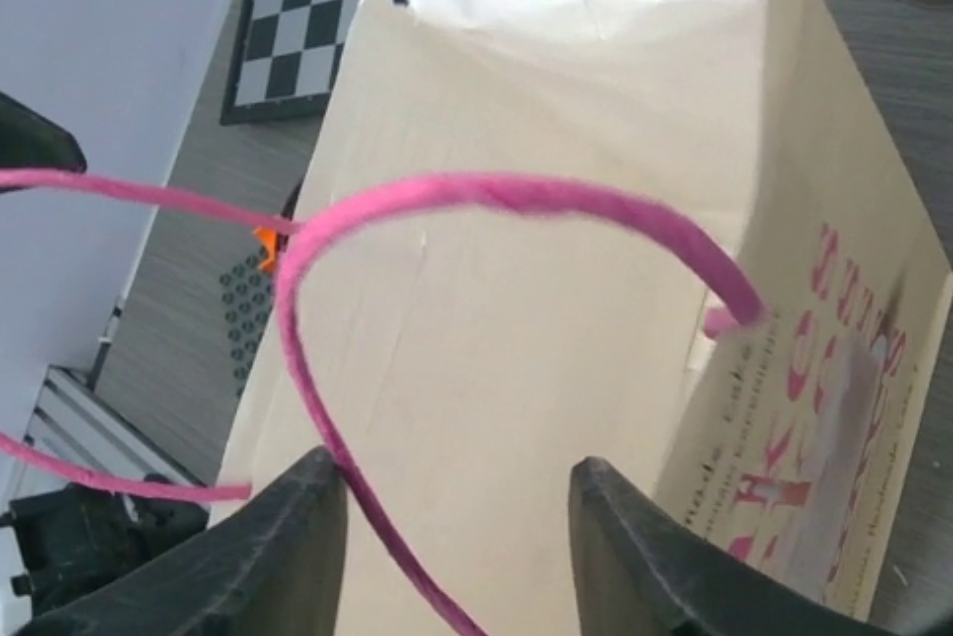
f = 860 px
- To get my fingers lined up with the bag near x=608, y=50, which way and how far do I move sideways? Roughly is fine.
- Right: 4 cm.
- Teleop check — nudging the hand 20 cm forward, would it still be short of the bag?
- No.
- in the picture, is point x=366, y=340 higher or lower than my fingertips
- Higher.
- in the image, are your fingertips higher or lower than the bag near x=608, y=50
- Lower.
